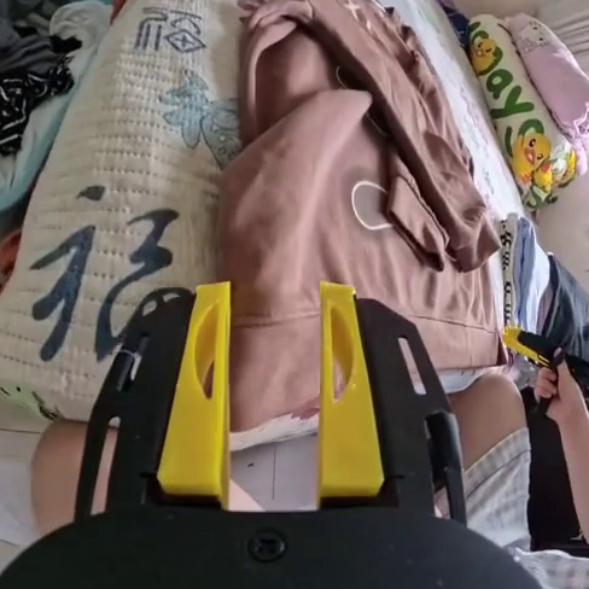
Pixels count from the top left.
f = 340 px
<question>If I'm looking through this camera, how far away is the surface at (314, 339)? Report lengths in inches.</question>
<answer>9 in.</answer>
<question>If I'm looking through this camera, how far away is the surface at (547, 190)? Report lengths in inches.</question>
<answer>51 in.</answer>
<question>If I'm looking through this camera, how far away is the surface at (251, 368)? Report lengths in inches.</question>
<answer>7 in.</answer>
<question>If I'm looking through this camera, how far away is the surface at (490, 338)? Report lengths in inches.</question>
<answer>21 in.</answer>
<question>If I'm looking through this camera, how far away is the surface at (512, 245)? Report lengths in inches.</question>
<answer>31 in.</answer>
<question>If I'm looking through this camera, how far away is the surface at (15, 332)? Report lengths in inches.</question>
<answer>6 in.</answer>
